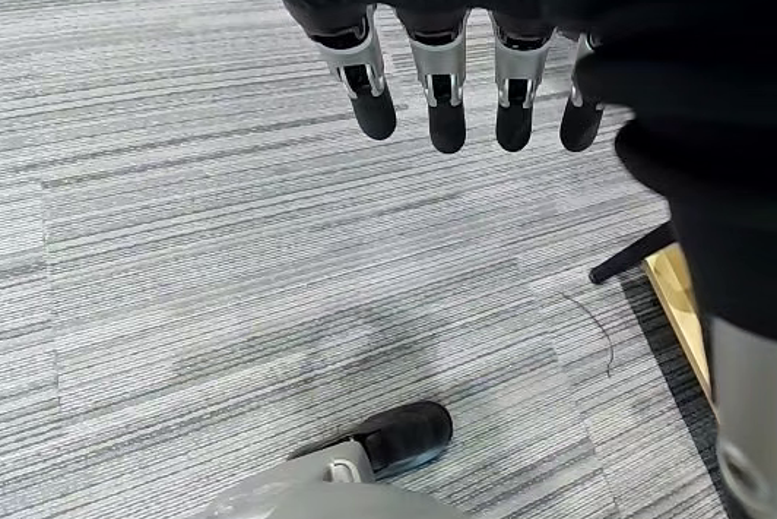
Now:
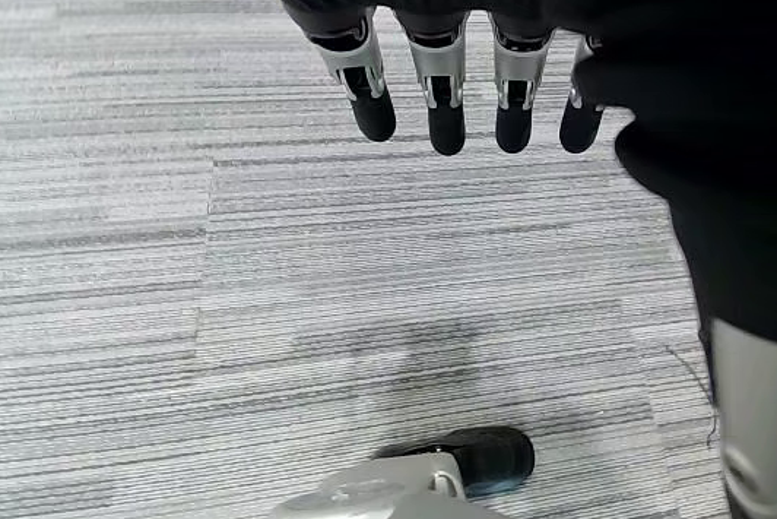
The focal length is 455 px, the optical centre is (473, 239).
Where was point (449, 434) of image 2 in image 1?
[363, 422]
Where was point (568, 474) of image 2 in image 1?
[487, 430]
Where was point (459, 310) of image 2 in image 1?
[357, 298]
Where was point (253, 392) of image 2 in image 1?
[137, 428]
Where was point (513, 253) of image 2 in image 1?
[405, 231]
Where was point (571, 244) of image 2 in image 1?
[463, 213]
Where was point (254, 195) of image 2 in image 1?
[99, 213]
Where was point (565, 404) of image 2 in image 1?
[476, 366]
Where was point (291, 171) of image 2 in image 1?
[140, 181]
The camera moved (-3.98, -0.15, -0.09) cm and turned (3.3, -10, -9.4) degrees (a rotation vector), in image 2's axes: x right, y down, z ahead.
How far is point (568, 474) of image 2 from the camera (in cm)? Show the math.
Same point in image 1: (487, 430)
Lens distortion: small
With the camera's turn undone = (487, 430) rotated by (-3.3, 10, 9.4) degrees = (534, 471)
Disparity in x = 534 - 568 = -34 px
Pixels from centre = 534 - 473 = 61 px
Depth = (focal length · move right - pixels from centre · move ahead) / disparity = (455 · (-3.98) - 61 · (-0.09)) / (-34) = (-1810.9 - (-5.49)) / (-34) = -1805.41 / (-34) = 53.1 cm
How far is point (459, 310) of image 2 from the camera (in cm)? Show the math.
Same point in image 1: (357, 298)
Lens distortion: small
With the camera's turn undone = (357, 298) rotated by (-3.3, 10, 9.4) degrees = (428, 310)
Disparity in x = 428 - 459 = -31 px
Pixels from centre = 428 - 473 = -45 px
Depth = (focal length · move right - pixels from centre · move ahead) / disparity = (455 · (-3.98) - (-45) · (-0.09)) / (-31) = (-1810.9 - 4.05) / (-31) = -1814.95 / (-31) = 58.5 cm
